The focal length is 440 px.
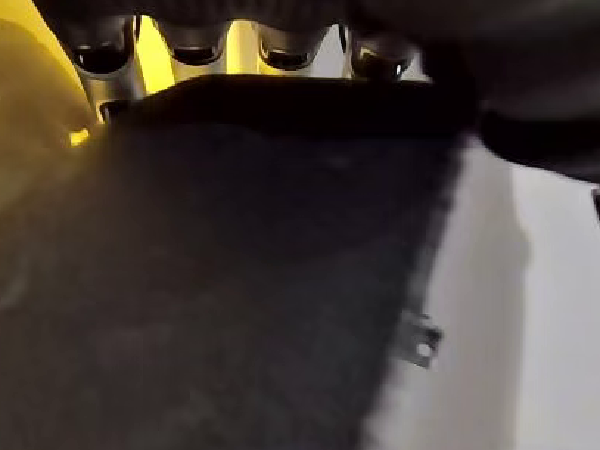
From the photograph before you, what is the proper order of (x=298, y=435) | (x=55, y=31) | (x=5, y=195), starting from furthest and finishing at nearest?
1. (x=5, y=195)
2. (x=55, y=31)
3. (x=298, y=435)

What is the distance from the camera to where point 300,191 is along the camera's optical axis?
0.286 feet

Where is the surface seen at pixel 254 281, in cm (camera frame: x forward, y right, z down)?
(7.8, -0.8, 1.0)

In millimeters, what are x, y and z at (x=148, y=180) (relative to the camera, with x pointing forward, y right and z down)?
(88, -30, -9)

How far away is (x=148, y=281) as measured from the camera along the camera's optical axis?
0.249 ft

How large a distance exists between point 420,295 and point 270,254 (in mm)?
27

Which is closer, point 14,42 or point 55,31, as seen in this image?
point 55,31

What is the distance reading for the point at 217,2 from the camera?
0.070 meters

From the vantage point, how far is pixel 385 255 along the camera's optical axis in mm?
77

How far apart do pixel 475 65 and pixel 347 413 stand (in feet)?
0.173

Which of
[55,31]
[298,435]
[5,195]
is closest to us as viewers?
[298,435]

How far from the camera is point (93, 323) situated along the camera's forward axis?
0.233ft

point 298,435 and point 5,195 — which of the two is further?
point 5,195

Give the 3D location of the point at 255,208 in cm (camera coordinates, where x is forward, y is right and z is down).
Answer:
(8.5, -0.9, -0.3)

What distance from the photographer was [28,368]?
0.216 ft

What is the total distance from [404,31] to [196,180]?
0.155 feet

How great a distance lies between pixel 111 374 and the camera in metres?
0.067

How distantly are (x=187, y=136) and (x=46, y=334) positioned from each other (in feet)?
0.157

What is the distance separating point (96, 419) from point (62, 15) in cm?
6.9

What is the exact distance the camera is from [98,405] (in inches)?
2.54

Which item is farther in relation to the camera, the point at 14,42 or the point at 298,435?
the point at 14,42

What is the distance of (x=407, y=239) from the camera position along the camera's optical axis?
78 millimetres
